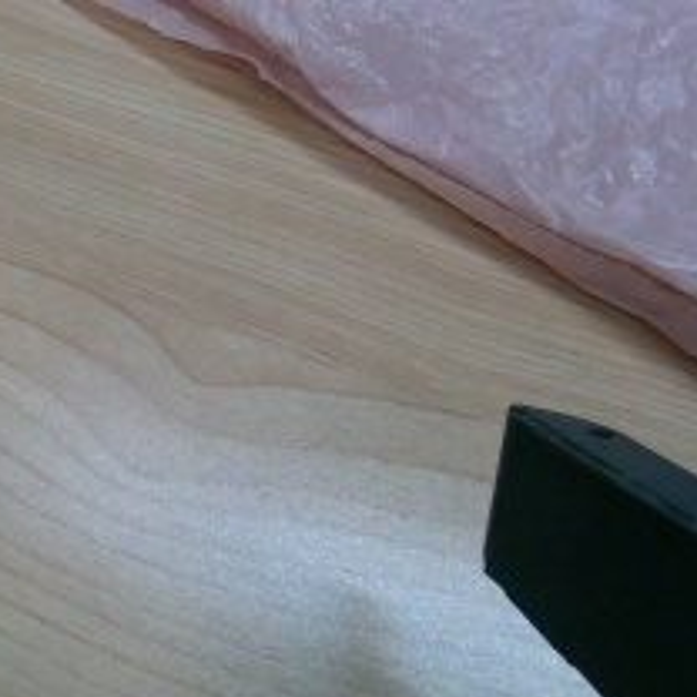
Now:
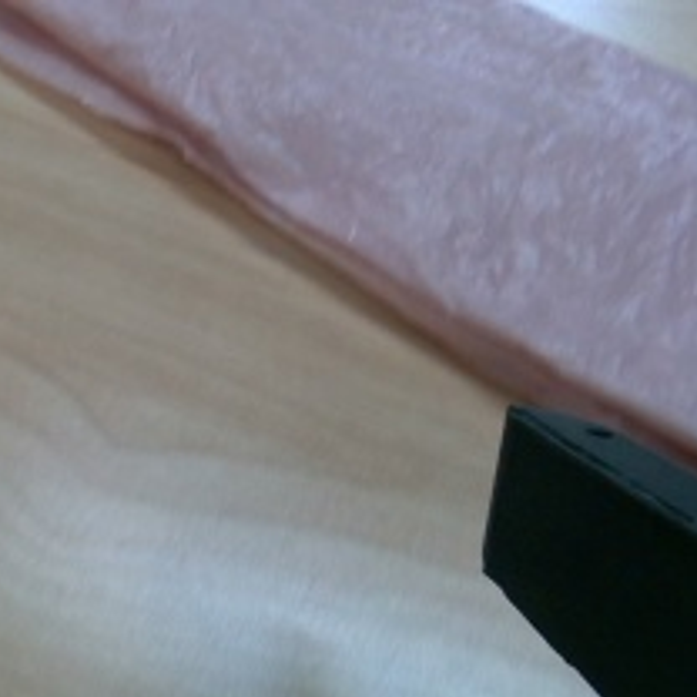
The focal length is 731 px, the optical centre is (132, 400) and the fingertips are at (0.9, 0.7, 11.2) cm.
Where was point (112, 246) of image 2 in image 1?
[184, 175]
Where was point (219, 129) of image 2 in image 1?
[296, 44]
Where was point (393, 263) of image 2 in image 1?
[490, 179]
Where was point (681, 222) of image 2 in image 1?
out of view
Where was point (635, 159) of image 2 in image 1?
out of view
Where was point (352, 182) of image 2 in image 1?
[443, 94]
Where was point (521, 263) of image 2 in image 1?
[636, 171]
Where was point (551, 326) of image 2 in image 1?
[672, 240]
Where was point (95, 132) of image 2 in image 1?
[162, 57]
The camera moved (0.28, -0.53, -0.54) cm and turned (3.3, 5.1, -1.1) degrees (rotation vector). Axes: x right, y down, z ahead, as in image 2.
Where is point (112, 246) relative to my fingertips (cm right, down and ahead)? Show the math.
In image 1: (184, 175)
Lens distortion: small
With the camera's turn undone = (184, 175) rotated by (-3.3, -5.1, 1.1) degrees = (122, 221)
Parallax in y = 221 - 246 = -25 px
Pixels from centre = 221 - 400 = -179 px
Depth = (focal length × move down - pixels from centre × move ahead) / parallax = (731 × (-0.53) - (-179) × (-0.54)) / (-25) = (-387.43 - 96.66) / (-25) = -484.09 / (-25) = 19.4 cm
Right of the camera = (x - centre x) × depth / focal length = (112 - 132) × 19.4 / 731 = -0.5 cm
Down from the camera = (y - centre y) × depth / focal length = (246 - 400) × 19.4 / 731 = -4.1 cm
Offset = (right, down, depth) - fingertips = (-0.5, -4.1, 19.4) - (0.9, 0.7, 11.2) = (-1.4, -4.8, 8.2) cm
Between the fingers? no
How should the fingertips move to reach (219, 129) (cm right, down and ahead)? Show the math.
In image 1: (296, 44)
Lens distortion: small
With the camera's turn undone = (296, 44) rotated by (-3.3, -5.1, 1.1) degrees = (232, 102)
Parallax in y = 102 - 129 = -27 px
Pixels from centre = 102 - 400 = -298 px
Depth = (focal length × move down - pixels from centre × move ahead) / parallax = (731 × (-0.53) - (-298) × (-0.54)) / (-27) = (-387.43 - 160.92) / (-27) = -548.35 / (-27) = 20.3 cm
Right of the camera = (x - centre x) × depth / focal length = (219 - 132) × 20.3 / 731 = 2.4 cm
Down from the camera = (y - centre y) × depth / focal length = (129 - 400) × 20.3 / 731 = -7.5 cm
Offset = (right, down, depth) - fingertips = (2.4, -7.5, 20.3) - (0.9, 0.7, 11.2) = (1.5, -8.2, 9.1) cm
Between the fingers? no
